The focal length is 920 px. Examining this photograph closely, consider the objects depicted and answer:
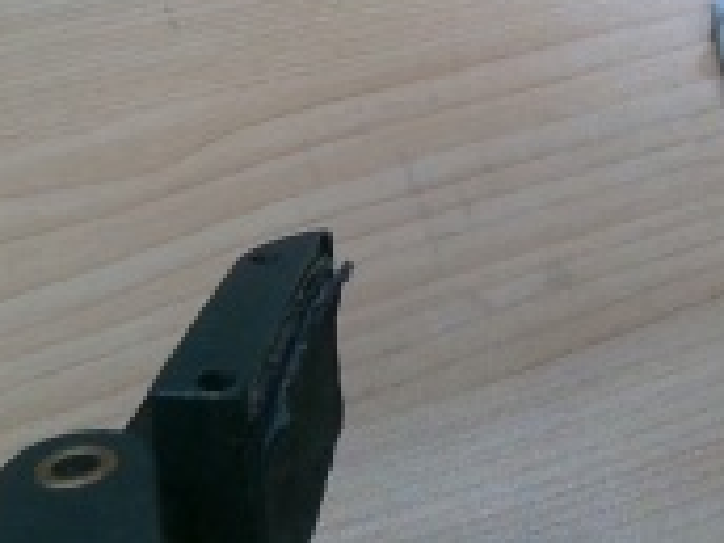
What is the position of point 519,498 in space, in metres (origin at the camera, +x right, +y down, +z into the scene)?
(0.027, 0.038, 0.151)

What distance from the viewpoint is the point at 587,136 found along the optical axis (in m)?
0.193

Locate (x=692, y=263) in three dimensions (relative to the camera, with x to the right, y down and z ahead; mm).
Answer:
(65, -2, 173)

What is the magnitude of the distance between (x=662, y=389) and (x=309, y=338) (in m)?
0.093

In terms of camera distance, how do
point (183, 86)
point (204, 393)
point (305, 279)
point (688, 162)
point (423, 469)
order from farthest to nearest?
1. point (183, 86)
2. point (688, 162)
3. point (423, 469)
4. point (305, 279)
5. point (204, 393)

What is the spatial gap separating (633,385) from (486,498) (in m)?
0.034

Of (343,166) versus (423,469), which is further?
(343,166)

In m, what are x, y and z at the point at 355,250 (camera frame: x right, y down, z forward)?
(-0.001, -0.004, 0.182)

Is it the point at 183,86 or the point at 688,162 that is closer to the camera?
the point at 688,162

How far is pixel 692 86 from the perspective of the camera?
198mm

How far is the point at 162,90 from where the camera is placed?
211mm

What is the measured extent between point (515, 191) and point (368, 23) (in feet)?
0.201

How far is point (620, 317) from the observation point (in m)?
0.168

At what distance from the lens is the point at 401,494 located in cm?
15.4

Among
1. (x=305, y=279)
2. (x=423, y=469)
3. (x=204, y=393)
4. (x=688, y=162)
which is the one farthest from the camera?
(x=688, y=162)

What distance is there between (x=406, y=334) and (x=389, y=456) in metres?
0.024

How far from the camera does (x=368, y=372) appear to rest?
0.548 feet

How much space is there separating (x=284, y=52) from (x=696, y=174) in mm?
98

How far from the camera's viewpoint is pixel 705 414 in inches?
6.13

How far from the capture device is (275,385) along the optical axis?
0.260 ft

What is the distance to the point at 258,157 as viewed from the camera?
0.649 feet

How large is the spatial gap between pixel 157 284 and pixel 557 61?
3.98 inches

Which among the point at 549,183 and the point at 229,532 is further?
the point at 549,183
